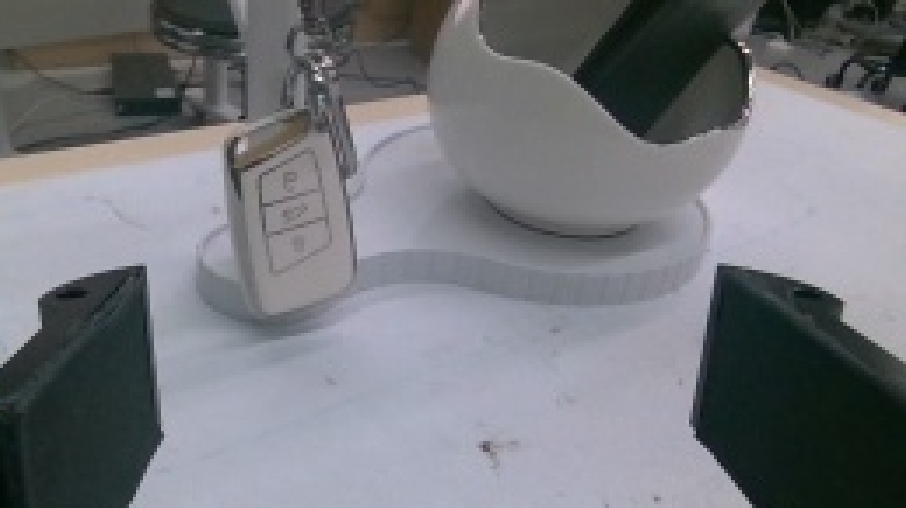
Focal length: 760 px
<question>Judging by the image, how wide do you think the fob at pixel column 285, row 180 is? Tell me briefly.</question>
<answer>0.040 metres or so.</answer>
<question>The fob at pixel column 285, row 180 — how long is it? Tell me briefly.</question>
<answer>Probably 0.064 metres.</answer>
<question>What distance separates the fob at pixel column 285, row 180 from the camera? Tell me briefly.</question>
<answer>It's roughly 0.245 metres from the lens.</answer>
